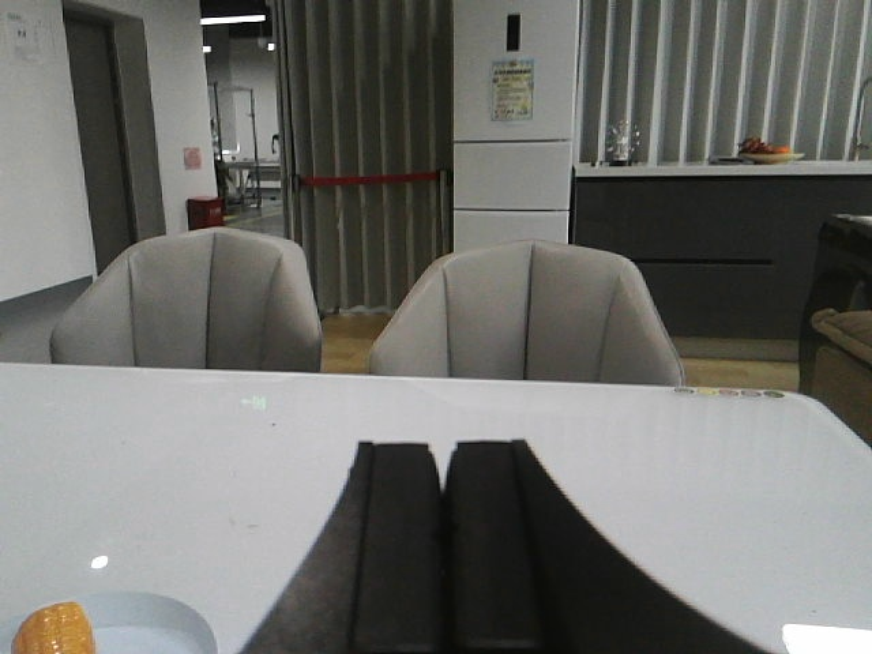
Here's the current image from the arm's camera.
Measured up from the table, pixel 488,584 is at 27.9 cm.
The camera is 33.0 cm above the table.
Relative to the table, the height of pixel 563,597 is 28.3 cm.
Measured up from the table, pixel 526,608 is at 27.9 cm.
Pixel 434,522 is 28.1 cm above the table.
